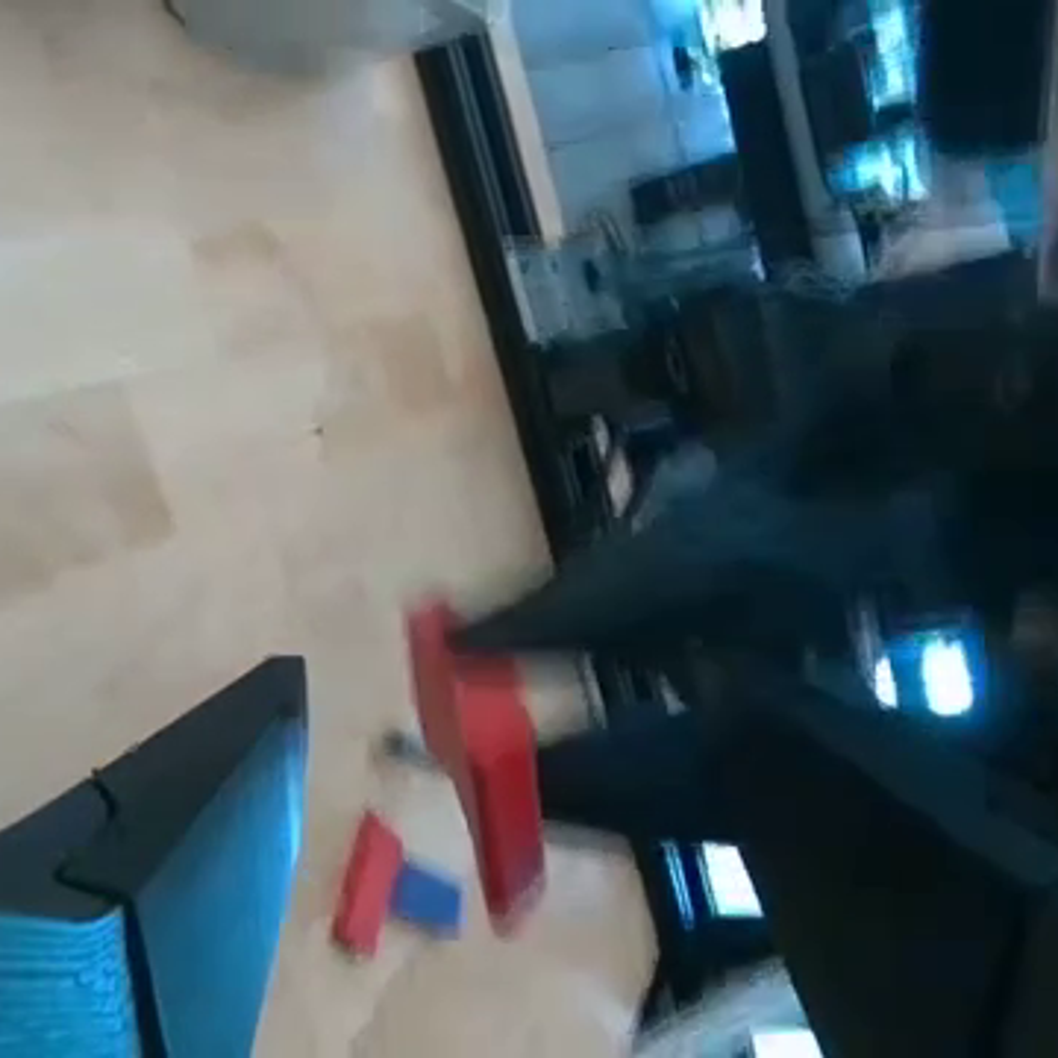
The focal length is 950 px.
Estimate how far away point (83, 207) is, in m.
0.28
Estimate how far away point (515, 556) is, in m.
0.51
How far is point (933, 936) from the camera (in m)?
0.07
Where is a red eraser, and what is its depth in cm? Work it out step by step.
Location: (371, 871)
Edges: (351, 949), (384, 827)
Span in pixels = √((384 − 351)² + (949 − 827)²) = 126 px
Physical span ≈ 4.4 cm
Depth = focal length × physical span ÷ span in pixels = 950 × 4.4 ÷ 126 = 33.2 cm
